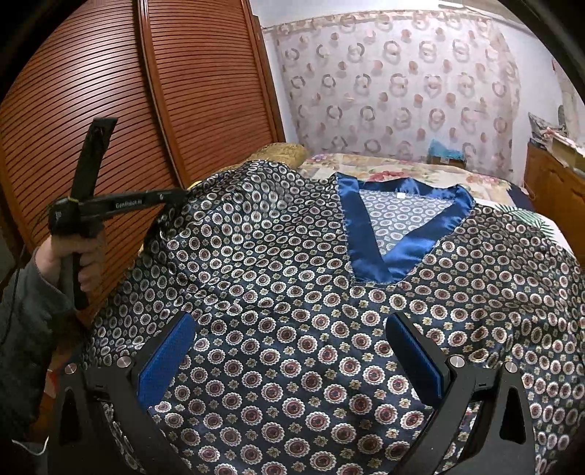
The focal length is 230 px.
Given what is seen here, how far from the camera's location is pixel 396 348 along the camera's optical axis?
3.74 inches

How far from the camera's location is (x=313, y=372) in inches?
6.01

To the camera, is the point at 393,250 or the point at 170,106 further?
the point at 170,106

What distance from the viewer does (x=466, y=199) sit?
10.92 inches

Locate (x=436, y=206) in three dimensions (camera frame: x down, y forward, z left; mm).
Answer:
(-65, 293, -223)

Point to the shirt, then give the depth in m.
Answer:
[292, 329], 0.188 m

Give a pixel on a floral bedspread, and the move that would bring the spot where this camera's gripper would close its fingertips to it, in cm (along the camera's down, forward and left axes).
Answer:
(403,168), offset (-49.4, 99.1, -63.2)

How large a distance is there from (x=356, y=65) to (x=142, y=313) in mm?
2140

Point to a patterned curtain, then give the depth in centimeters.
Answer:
(403, 85), 132.1 centimeters

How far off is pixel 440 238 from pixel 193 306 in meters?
0.303

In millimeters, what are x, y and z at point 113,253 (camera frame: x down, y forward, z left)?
(15, 600, 608)

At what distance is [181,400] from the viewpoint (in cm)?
14.0

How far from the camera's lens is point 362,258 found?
23.8cm

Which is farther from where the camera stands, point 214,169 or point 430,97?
point 430,97

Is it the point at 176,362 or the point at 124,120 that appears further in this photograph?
the point at 124,120

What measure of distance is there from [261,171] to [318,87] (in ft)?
6.249

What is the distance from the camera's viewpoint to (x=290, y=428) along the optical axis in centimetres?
12.0

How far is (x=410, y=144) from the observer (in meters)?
1.616

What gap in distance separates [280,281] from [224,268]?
7.8 centimetres

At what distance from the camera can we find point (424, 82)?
1213 mm
